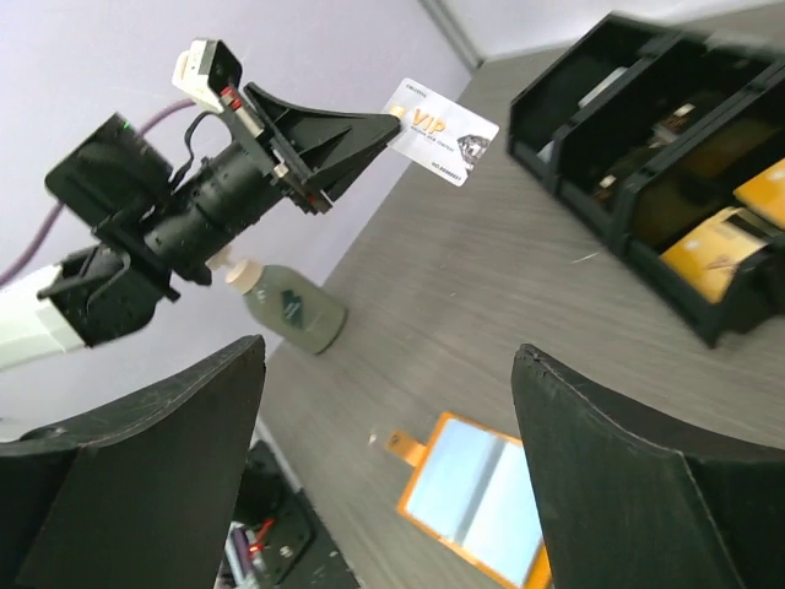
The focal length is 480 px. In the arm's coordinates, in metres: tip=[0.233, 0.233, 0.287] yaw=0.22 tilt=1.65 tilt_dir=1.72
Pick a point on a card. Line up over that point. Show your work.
Card: pixel (444, 130)
Where the gripper would land: (670, 567)
Gap right in the image ≈ 0.003 m
Gap up in the image ≈ 0.249 m
Image right, in the arm's axes = (cos(yaw), sin(yaw)) = (cos(0.22), sin(0.22)) = (0.976, 0.218)
Image up, in the arm's axes = (-sin(yaw), cos(yaw)) = (-0.218, 0.976)
Move = gap right · image right + gap up · image up = 0.003 · (0.976, 0.218) + 0.249 · (-0.218, 0.976) = (-0.051, 0.244) m
Target = tip + move = (0.233, 0.233) + (-0.051, 0.244) = (0.182, 0.477) m
Length of the move = √((-0.051)² + 0.244²) = 0.249 m
Lined up to begin with (within 0.02 m)? 0.249 ≥ 0.02, so no
